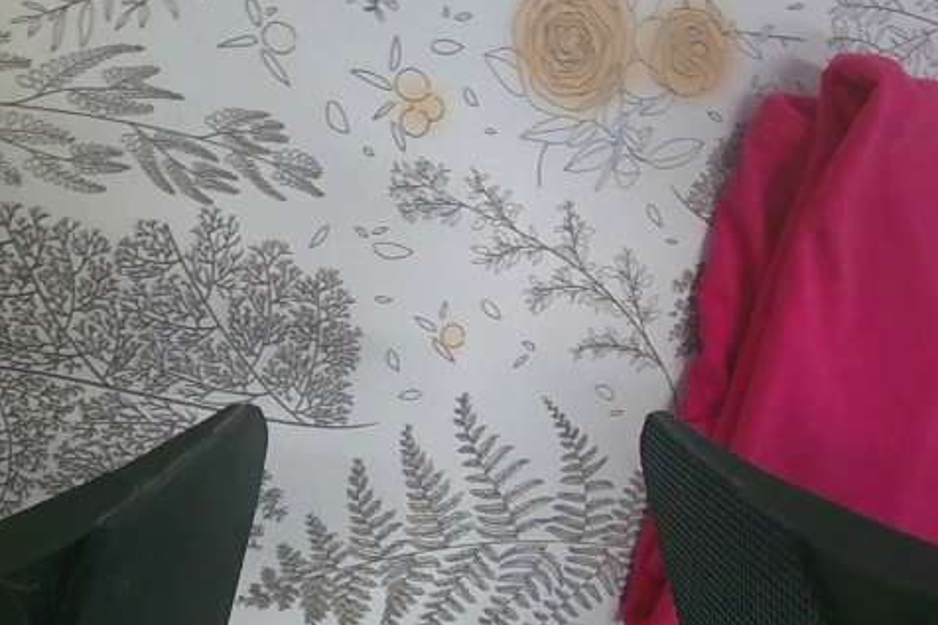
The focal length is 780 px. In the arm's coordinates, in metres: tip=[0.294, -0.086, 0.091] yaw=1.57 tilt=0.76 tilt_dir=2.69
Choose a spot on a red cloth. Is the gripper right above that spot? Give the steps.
Red cloth: at (899, 288)
Going straight down, the gripper lands at: (344, 346)
Gap right in the image ≈ 0.180 m
Gap up in the image ≈ 0.011 m
Image right, in the arm's axes = (cos(yaw), sin(yaw)) = (cos(1.57), sin(1.57)) = (0.001, 1.000)
Image up, in the arm's axes = (-sin(yaw), cos(yaw)) = (-1.000, 0.001)
Move = gap right × image right + gap up × image up = 0.180 × (0.001, 1.000) + 0.011 × (-1.000, 0.001) = (-0.011, 0.180) m
New position = tip + move = (0.294, -0.086) + (-0.011, 0.180) = (0.283, 0.094) m
Length of the move = √((-0.011)² + 0.180²) = 0.180 m
Lined up (within 0.02 m)? 0.180 ≥ 0.02, so no
